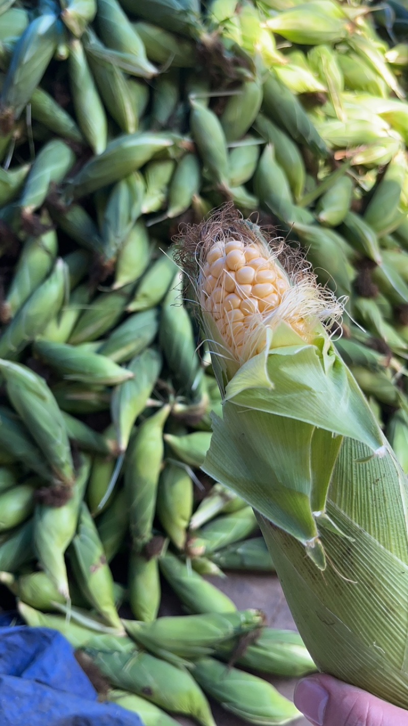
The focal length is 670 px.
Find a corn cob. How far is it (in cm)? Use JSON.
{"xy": [194, 588], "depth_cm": 138.9}
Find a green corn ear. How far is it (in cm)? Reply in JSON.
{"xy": [59, 531], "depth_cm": 130.2}
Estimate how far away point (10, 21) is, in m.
1.423
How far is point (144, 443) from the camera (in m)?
1.385
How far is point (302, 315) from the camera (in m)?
0.832
